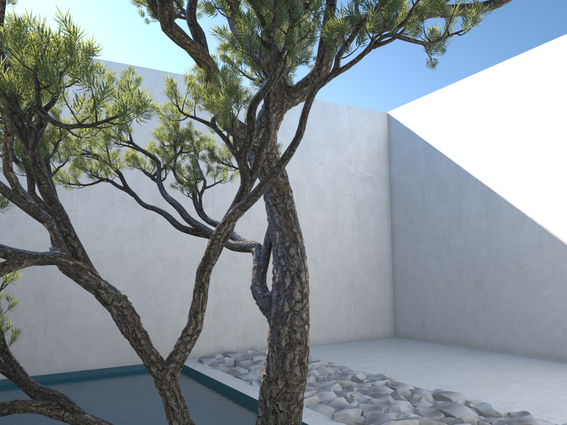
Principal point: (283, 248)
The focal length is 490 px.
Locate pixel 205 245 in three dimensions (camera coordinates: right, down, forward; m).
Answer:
(-0.77, -0.02, 4.79)

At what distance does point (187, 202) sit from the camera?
186 inches

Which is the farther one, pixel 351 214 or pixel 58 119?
pixel 351 214

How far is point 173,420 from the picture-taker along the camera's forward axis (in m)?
1.58

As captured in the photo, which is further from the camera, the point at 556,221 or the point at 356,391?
the point at 556,221

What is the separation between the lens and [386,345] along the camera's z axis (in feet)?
17.3

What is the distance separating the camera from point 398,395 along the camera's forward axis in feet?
9.87

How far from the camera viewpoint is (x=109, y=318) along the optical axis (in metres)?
4.32

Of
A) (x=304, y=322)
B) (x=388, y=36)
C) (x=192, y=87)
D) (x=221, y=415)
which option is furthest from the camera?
(x=221, y=415)

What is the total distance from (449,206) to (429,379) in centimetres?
227

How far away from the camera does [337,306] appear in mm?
5530

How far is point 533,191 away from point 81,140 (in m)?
3.95

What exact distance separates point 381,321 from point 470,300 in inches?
46.8

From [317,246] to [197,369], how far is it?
78.7 inches

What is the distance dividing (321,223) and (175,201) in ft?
11.3

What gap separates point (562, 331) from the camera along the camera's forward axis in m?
4.13

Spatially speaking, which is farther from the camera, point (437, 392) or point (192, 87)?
point (437, 392)

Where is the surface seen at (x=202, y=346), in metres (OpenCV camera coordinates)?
(-0.78, 0.95, 4.73)

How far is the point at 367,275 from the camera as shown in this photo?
577 cm

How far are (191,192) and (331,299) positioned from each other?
3371 millimetres

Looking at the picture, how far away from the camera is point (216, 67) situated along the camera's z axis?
5.41 ft

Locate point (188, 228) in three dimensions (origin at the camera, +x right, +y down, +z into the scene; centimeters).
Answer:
(-43, -9, 220)

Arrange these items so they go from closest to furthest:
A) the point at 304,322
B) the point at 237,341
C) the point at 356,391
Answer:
the point at 304,322 < the point at 356,391 < the point at 237,341
